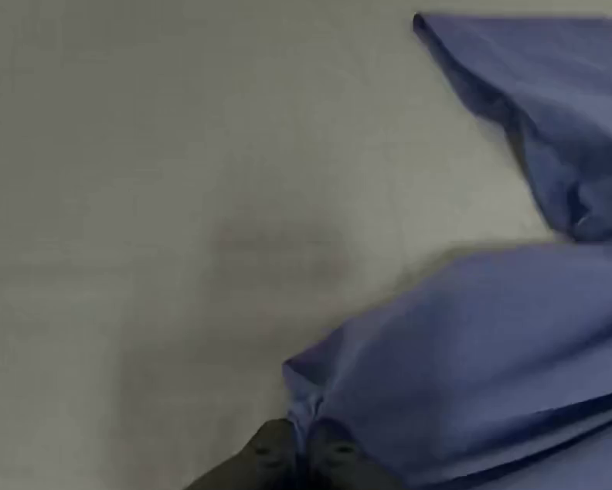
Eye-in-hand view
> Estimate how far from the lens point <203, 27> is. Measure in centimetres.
It's about 22.4cm away.
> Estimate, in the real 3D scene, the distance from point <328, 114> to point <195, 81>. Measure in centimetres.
About 6.8cm, straight-line.
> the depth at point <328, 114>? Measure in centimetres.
That's 19.1cm.
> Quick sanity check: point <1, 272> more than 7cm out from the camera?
yes
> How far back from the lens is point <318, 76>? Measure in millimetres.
The depth is 204mm.
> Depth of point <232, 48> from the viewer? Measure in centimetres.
That's 21.4cm.
